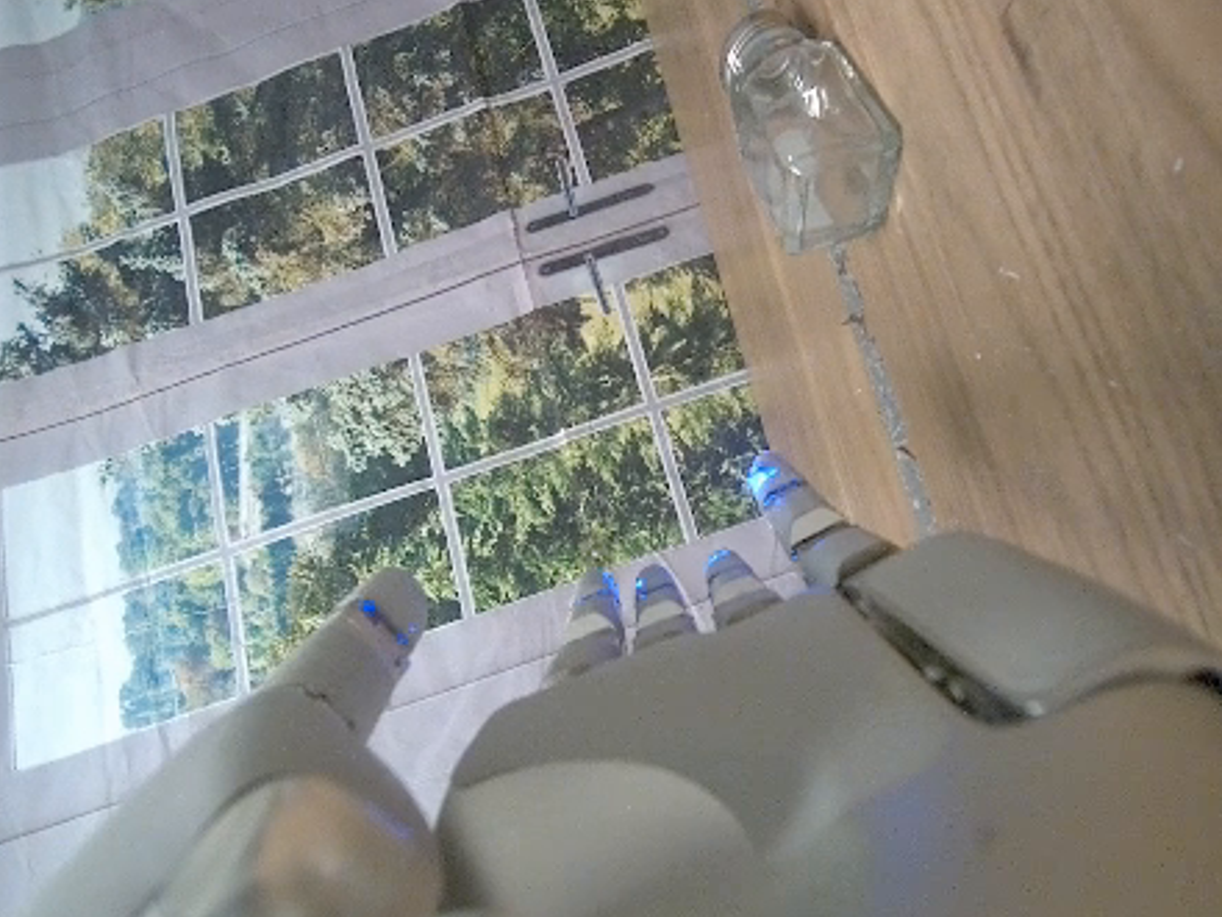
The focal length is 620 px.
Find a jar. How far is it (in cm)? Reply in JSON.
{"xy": [815, 126], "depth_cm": 22.7}
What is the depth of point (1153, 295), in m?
0.13
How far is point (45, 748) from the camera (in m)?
0.53
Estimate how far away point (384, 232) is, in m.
0.61
